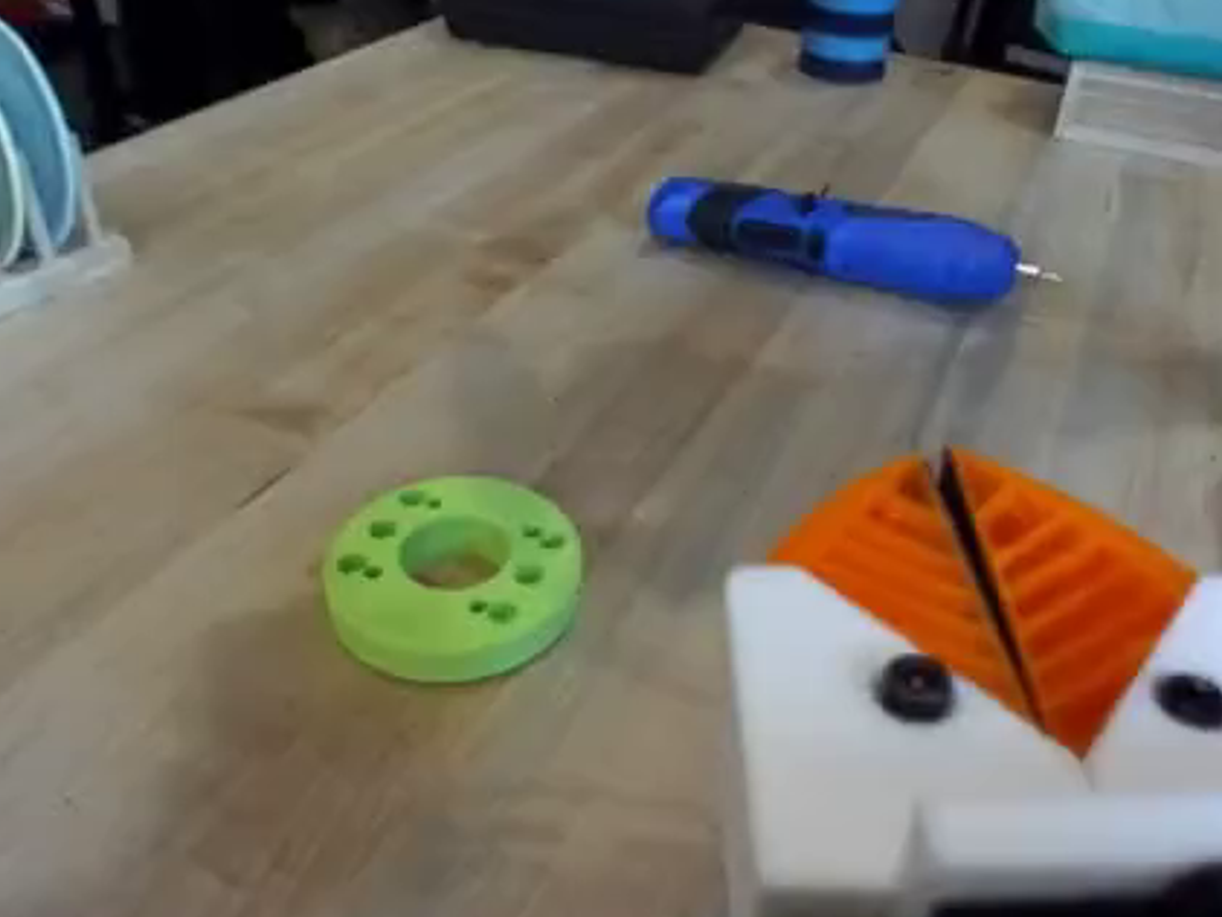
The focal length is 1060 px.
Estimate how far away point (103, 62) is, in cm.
252.2
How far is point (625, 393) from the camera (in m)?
0.49
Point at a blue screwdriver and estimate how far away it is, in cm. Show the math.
Location: (828, 245)
Edge pixels: (650, 211), (1016, 272)
Size in the image = √((1016 − 650)² + (272 − 211)²) = 371 px
True size ≈ 20.3 cm
Depth = focal length × true size / size in the image = 1060 × 20.3 / 371 = 58.0 cm
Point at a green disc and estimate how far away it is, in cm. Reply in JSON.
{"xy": [457, 576], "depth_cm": 38.3}
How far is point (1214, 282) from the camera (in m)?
0.63
